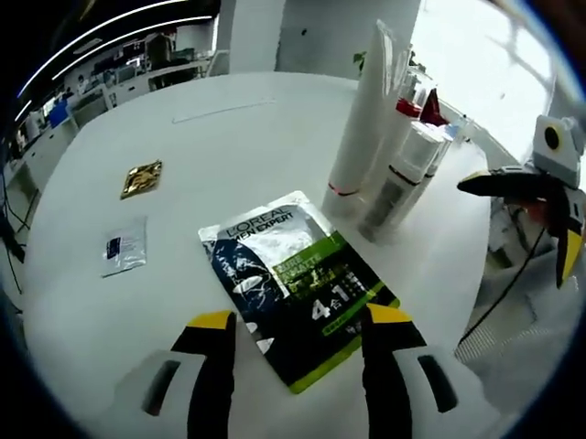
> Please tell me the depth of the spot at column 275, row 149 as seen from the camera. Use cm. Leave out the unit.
28.0
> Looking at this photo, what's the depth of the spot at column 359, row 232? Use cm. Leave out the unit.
19.8
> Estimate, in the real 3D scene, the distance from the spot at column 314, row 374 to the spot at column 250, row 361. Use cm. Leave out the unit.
4.7
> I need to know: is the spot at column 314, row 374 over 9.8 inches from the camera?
Nope.
